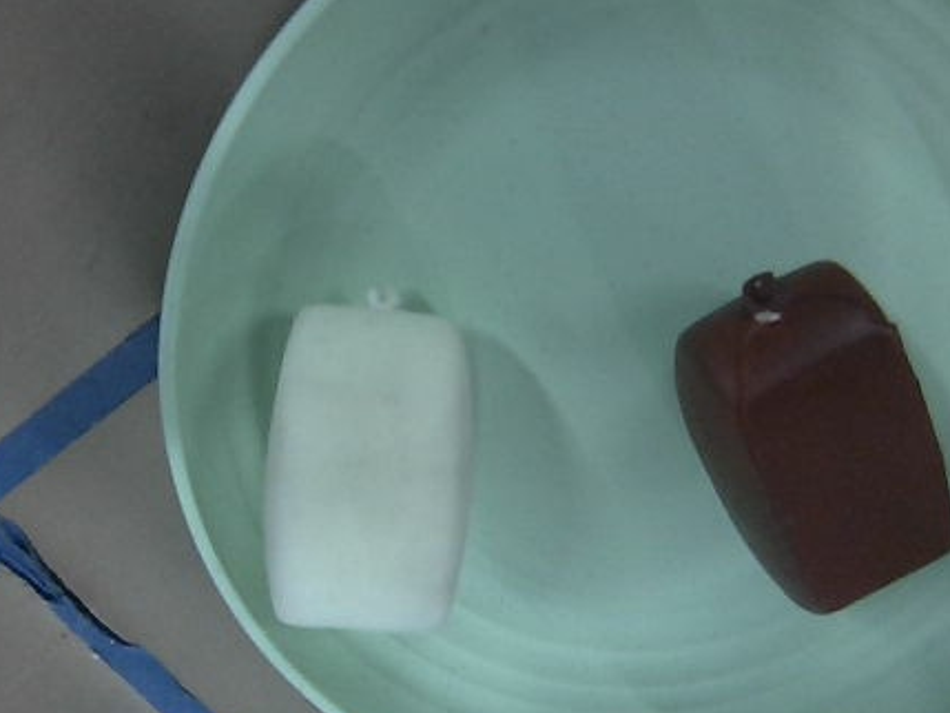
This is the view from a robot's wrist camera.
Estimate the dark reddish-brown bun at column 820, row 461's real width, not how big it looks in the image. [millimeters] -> 41
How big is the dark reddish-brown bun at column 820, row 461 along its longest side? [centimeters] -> 6.1
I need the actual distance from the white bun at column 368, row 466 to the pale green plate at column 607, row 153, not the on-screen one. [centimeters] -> 7.7
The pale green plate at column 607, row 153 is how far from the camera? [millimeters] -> 198
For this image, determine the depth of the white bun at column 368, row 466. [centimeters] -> 17.9
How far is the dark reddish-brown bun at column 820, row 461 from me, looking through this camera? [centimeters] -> 17.7
